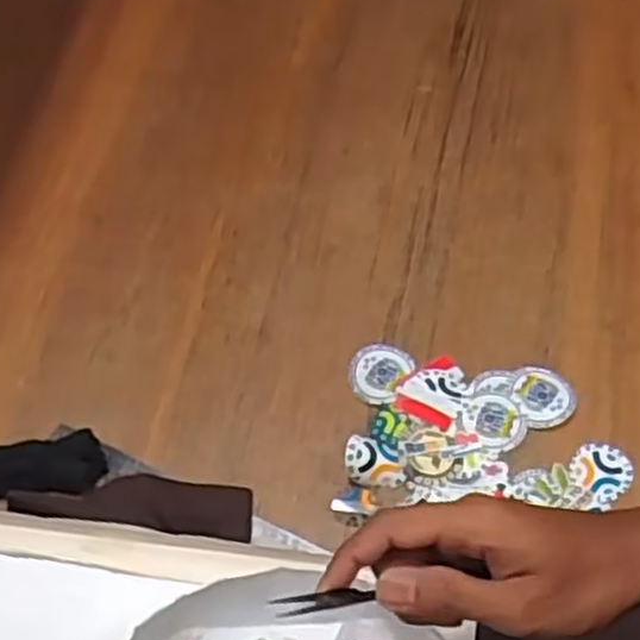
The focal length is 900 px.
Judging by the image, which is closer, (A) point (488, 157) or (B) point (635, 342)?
(B) point (635, 342)

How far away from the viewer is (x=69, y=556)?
0.572 m

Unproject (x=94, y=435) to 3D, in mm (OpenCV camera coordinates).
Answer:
(-188, 101, 795)

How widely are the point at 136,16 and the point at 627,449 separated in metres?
0.736

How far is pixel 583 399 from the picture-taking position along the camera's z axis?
2.570 feet

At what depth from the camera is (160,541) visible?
58.5 cm

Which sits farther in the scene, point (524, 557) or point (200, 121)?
point (200, 121)

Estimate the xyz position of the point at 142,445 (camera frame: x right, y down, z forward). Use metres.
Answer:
(-0.150, 0.110, 0.798)

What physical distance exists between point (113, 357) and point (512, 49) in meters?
0.563

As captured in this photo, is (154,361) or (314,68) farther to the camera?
(314,68)

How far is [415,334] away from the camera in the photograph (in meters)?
0.839

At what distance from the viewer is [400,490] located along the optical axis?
2.458 ft

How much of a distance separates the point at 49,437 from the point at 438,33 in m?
0.644

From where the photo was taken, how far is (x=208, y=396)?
2.693 feet

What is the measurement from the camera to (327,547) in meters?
0.740

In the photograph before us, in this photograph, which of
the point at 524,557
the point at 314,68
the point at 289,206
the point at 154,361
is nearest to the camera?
the point at 524,557

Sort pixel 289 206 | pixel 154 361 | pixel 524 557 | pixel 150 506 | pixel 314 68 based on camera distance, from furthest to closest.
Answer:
pixel 314 68 > pixel 289 206 > pixel 154 361 > pixel 150 506 > pixel 524 557

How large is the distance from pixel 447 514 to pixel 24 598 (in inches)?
11.56

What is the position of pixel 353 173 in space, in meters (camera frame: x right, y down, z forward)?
(0.039, -0.152, 0.965)

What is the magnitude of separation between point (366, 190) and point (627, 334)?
0.303 m

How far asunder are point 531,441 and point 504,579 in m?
0.391

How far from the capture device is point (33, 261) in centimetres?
91.9

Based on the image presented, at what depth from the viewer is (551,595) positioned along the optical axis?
379 millimetres
